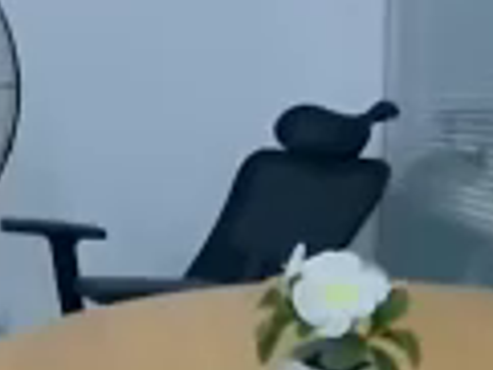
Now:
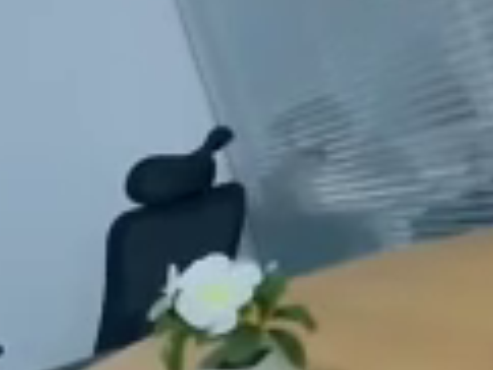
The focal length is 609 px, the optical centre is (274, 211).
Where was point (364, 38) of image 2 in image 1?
out of view
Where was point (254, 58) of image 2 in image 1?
[445, 44]
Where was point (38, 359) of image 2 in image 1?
[136, 263]
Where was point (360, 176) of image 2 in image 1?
out of view
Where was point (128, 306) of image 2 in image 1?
[233, 241]
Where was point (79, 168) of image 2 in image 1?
[244, 92]
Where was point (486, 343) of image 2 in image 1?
out of view
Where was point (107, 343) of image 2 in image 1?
[203, 272]
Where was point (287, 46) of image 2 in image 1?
[483, 46]
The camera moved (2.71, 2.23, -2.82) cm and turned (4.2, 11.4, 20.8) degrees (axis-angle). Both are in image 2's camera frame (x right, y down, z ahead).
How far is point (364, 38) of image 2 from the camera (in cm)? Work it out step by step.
Match in image 1: out of view, so can't triangulate
Depth ≈ 112.3 cm
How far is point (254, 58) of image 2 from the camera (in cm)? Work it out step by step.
Match in image 1: (445, 44)
Lens distortion: too large to triangulate
Depth ≈ 145.8 cm
